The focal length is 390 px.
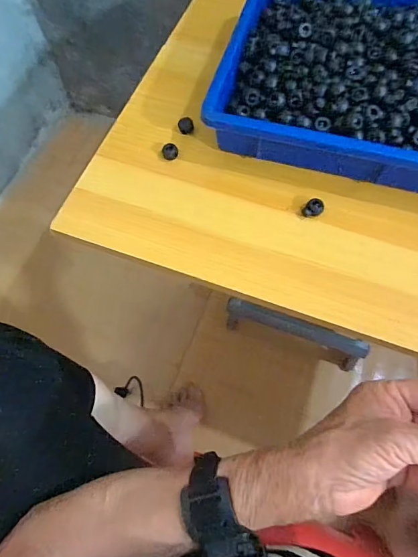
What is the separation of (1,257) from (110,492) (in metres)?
0.83

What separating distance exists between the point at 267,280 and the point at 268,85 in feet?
0.66

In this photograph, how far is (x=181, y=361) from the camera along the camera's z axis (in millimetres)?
851

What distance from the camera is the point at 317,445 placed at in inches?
10.01

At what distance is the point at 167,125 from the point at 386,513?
66.5 centimetres

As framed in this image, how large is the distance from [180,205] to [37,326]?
659 mm

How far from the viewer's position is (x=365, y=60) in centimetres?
39.3

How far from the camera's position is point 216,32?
0.51 metres

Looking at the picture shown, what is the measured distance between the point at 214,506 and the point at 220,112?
1.140 feet

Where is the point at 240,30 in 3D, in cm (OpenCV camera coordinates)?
(3.5, -27.6, 43.4)

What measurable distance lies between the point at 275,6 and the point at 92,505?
538 millimetres

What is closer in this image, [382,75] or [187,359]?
[382,75]

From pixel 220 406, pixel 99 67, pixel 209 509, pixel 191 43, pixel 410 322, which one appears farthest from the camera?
pixel 99 67

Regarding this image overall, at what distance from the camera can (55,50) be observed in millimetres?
1007

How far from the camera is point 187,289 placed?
871 mm

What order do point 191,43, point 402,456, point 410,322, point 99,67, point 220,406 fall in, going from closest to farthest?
point 402,456, point 410,322, point 191,43, point 220,406, point 99,67

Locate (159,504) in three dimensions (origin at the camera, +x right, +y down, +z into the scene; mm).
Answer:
(-36, 162, 280)

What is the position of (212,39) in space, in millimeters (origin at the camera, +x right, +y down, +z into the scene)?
(4, -310, 506)

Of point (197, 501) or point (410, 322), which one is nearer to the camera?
point (197, 501)

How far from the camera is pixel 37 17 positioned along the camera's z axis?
933mm

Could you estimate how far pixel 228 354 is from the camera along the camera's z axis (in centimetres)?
83.2

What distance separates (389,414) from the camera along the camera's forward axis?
0.27 meters

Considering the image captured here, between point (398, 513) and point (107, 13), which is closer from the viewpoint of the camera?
point (398, 513)
